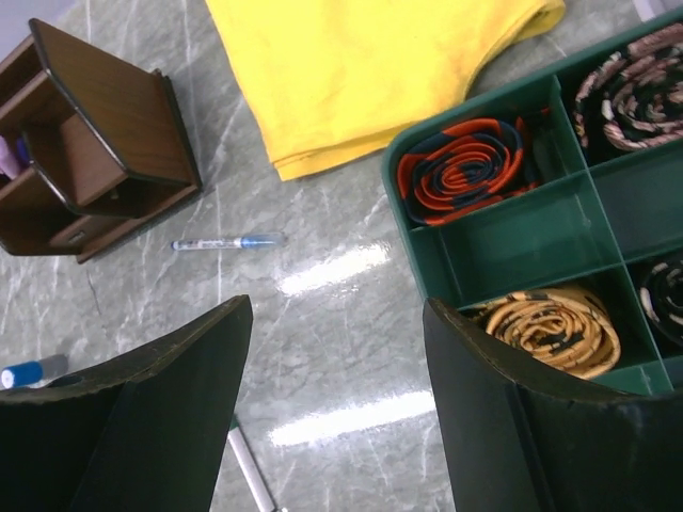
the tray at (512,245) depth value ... 326 millimetres
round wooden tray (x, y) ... Not visible
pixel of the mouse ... Not in the image
